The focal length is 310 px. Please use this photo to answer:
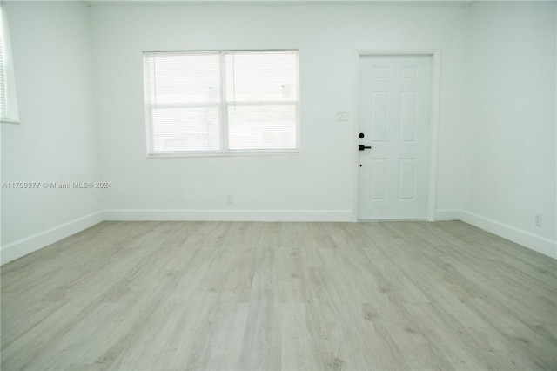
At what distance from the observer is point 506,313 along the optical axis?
1.84 metres

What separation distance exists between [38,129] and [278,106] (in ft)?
8.84

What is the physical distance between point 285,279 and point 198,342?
2.96 ft

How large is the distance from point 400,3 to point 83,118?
427 centimetres

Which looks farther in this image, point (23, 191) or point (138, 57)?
point (138, 57)

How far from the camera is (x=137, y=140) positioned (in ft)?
13.7

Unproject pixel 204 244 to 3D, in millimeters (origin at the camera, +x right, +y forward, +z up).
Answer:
(-782, 3234, -617)

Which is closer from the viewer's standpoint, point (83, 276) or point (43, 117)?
point (83, 276)

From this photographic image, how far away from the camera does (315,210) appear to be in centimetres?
419

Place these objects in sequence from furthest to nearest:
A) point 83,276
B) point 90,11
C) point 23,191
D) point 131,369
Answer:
point 90,11, point 23,191, point 83,276, point 131,369

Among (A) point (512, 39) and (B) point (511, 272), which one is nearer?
(B) point (511, 272)

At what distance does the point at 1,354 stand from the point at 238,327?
3.80 feet

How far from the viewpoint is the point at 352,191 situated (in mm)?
4152

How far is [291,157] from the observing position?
4.15m

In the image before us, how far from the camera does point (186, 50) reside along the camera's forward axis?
13.3 ft

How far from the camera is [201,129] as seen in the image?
4.20m

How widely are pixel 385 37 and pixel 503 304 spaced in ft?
11.0

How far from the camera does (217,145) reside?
13.8 ft

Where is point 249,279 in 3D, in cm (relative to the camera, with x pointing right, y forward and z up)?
(-22, 235, -72)

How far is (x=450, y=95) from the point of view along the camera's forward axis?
4.07 m

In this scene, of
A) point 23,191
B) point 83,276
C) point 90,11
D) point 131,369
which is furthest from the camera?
point 90,11

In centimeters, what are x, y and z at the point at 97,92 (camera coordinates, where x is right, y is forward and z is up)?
(-244, 414, 125)

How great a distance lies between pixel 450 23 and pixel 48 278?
203 inches
